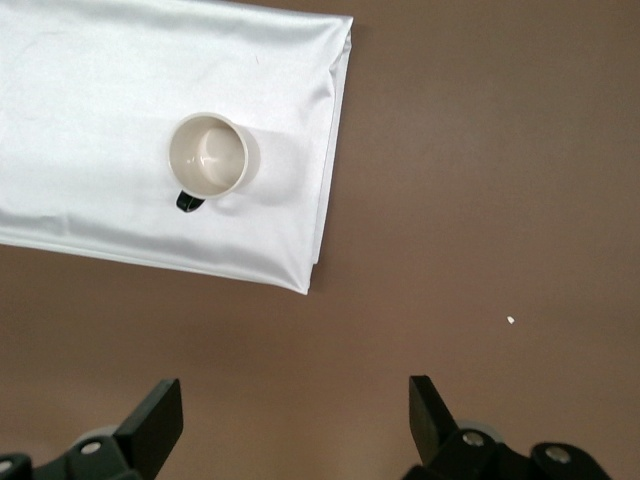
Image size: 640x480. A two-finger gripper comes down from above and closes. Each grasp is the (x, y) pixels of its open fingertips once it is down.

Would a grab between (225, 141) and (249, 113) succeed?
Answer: Yes

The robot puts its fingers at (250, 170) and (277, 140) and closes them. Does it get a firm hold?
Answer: No

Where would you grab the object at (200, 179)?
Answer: [[167, 121], [205, 147]]

